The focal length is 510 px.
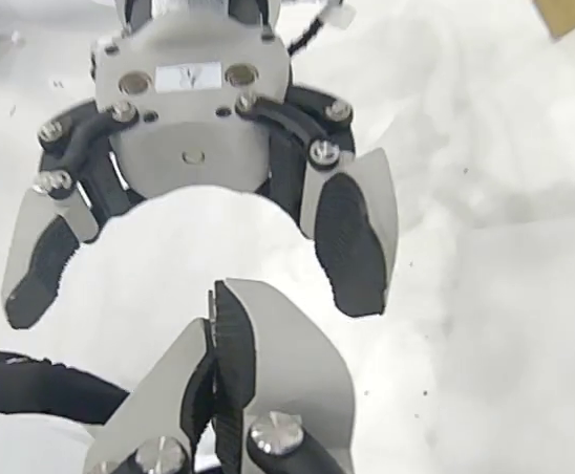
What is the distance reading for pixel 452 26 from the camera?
35.6cm

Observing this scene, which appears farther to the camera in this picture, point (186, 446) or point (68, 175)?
point (68, 175)

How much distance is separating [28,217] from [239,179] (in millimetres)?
81

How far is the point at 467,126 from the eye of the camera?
31.1cm

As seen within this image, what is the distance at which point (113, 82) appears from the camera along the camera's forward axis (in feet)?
0.59

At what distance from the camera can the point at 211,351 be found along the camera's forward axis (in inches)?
4.45

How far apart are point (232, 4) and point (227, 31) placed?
20 millimetres

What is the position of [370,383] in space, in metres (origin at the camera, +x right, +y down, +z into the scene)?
(0.046, 0.077, 0.273)

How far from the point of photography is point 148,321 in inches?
78.33

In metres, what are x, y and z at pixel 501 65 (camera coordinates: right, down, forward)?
(0.116, -0.094, 0.316)

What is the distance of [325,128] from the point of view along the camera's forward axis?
0.616ft

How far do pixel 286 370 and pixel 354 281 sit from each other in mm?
82

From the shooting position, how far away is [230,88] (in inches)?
7.19

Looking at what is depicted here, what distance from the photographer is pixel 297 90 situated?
19.3 cm

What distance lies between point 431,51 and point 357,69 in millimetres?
61

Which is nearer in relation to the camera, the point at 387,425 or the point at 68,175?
the point at 68,175

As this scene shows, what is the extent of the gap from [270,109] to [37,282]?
0.322ft

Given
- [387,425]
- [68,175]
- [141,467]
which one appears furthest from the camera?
[387,425]

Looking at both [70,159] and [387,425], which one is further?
[387,425]

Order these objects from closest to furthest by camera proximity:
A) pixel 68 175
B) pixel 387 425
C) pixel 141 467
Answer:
pixel 141 467
pixel 68 175
pixel 387 425

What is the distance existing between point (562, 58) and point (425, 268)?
0.12m

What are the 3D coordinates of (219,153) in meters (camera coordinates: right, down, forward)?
(-0.024, -0.031, 0.191)

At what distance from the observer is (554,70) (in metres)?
0.29
